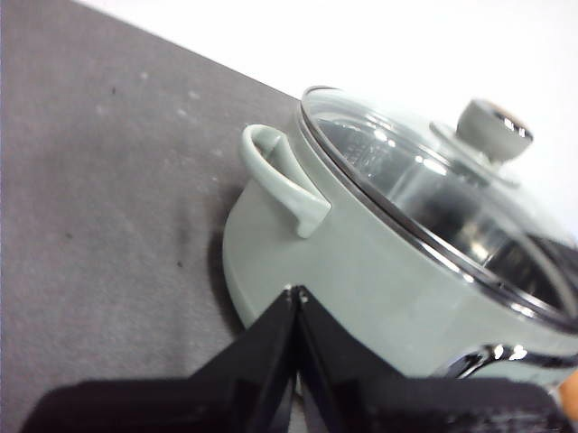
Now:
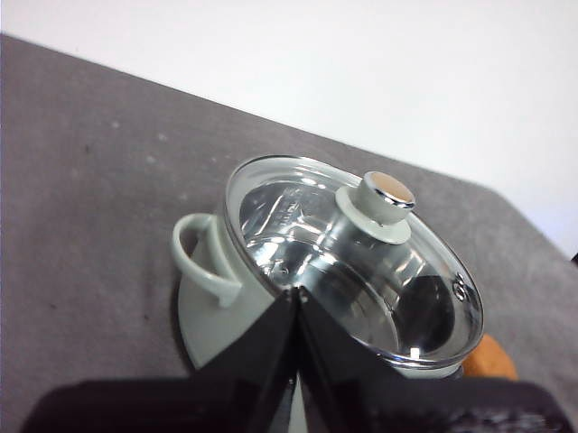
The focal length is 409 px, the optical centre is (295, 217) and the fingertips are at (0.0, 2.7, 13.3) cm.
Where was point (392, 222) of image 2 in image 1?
[505, 157]
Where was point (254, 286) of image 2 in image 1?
[349, 205]
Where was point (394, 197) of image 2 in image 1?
[512, 123]
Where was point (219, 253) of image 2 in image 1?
[298, 168]
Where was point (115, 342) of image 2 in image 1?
[143, 285]
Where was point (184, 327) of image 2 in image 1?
[233, 273]
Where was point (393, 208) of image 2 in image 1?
[510, 137]
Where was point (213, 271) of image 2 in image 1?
[294, 182]
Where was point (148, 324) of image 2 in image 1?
[182, 272]
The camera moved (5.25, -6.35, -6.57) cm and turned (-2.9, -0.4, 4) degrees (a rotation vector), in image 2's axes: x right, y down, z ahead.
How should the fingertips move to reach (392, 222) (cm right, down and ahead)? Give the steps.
Same point in image 1: (505, 157)
Lens distortion: small
With the camera's turn undone = (505, 157) rotated by (2.9, 0.4, -4) degrees = (505, 121)
Disparity in x = 505 - 392 = 113 px
Pixels from centre = 505 - 295 = 210 px
Depth = (focal length * move right - pixels from centre * move ahead) / disparity = (409 * 5.25 - 210 * (-6.57)) / 113 = (2147.25 - (-1379.7)) / 113 = 3526.95 / 113 = 31.2 cm
Right of the camera = (x - centre x) * depth / focal length = (392 - 295) * 31.2 / 409 = 7.4 cm
Down from the camera = (y - centre y) * depth / focal length = (222 - 217) * 31.2 / 409 = 0.4 cm
Offset = (right, down, depth) - fingertips = (7.4, 0.4, 31.2) - (0.0, 2.7, 13.3) = (7.4, -2.3, 17.9) cm
Would closing now pinch that exact spot? no
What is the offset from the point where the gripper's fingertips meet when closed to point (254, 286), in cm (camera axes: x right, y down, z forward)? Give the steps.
Same point in image 1: (349, 205)
Lens distortion: small
With the camera's turn undone = (349, 205) rotated by (2.9, 0.4, -4) degrees = (350, 180)
Disparity in y = 180 - 286 = -106 px
Pixels from centre = 180 - 217 = -37 px
Depth = (focal length * move down - pixels from centre * move ahead) / disparity = (409 * (-6.35) - (-37) * (-6.57)) / (-106) = (-2597.15 - 243.09) / (-106) = -2840.24 / (-106) = 26.8 cm
Right of the camera = (x - centre x) * depth / focal length = (254 - 295) * 26.8 / 409 = -2.7 cm
Down from the camera = (y - centre y) * depth / focal length = (286 - 217) * 26.8 / 409 = 4.5 cm
Offset = (right, down, depth) - fingertips = (-2.7, 4.5, 26.8) - (0.0, 2.7, 13.3) = (-2.7, 1.8, 13.5) cm
Would closing now pinch that exact spot? no
